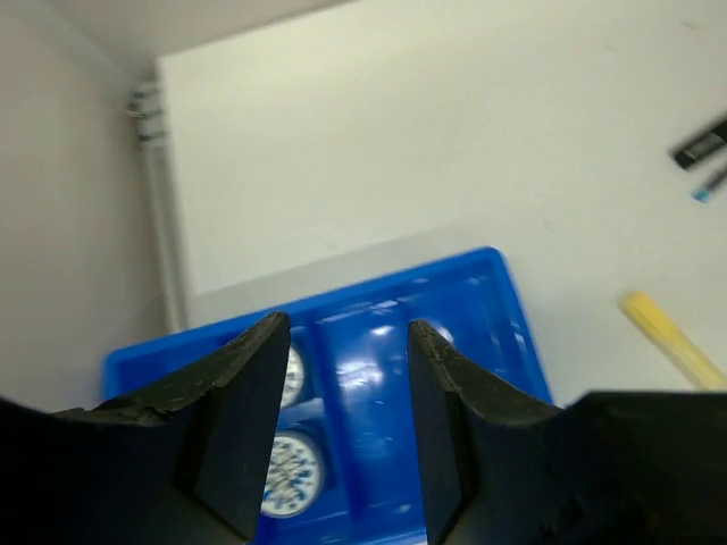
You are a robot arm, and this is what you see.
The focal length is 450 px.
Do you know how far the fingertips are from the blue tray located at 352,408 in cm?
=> 29.4 cm
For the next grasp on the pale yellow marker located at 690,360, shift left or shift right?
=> right
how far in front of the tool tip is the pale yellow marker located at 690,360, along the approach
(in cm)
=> 11.1 cm
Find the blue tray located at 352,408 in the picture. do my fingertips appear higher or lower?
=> higher
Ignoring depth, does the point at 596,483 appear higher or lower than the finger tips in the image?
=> lower
